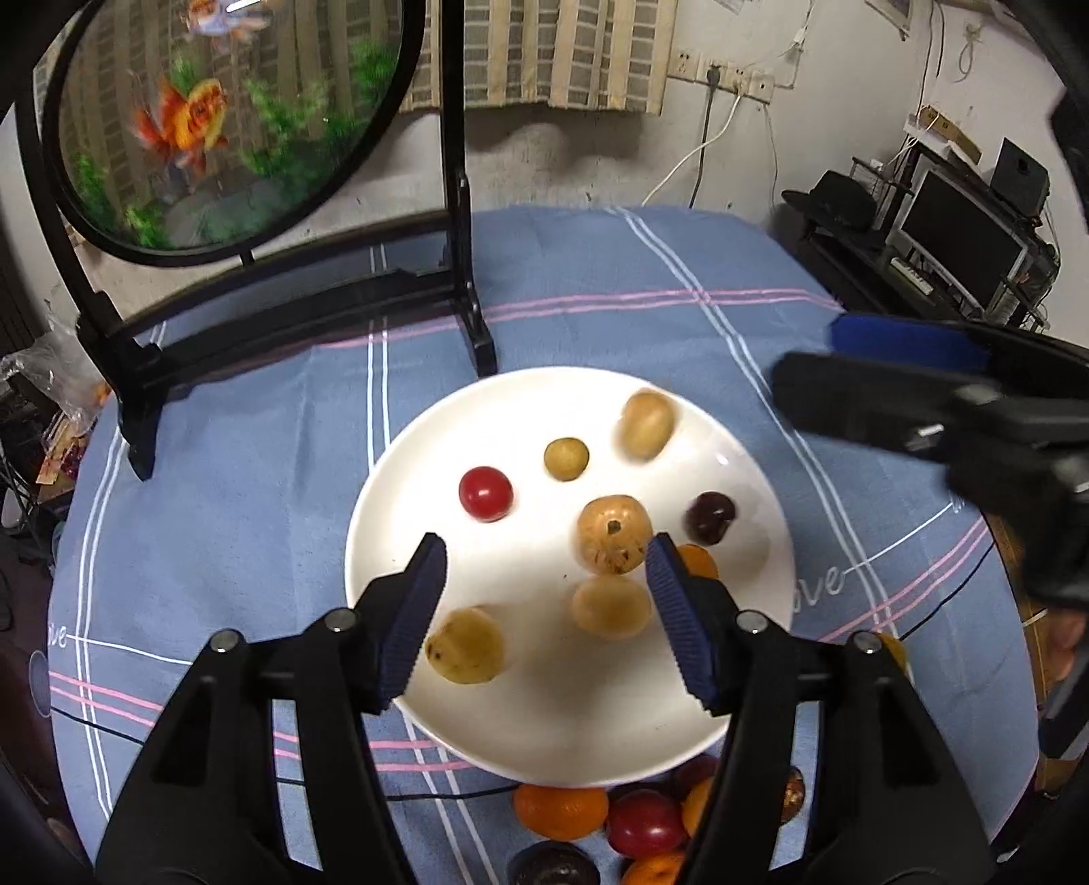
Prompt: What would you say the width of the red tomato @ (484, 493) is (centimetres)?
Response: 3.0 cm

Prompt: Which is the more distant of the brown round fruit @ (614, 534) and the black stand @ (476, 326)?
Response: the black stand

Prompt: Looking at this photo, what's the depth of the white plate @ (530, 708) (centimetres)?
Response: 18.1 cm

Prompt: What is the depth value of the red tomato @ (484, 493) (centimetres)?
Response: 23.1 cm

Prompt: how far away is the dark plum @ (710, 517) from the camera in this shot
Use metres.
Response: 0.233 m

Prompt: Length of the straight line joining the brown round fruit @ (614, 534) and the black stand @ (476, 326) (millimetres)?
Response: 195 mm

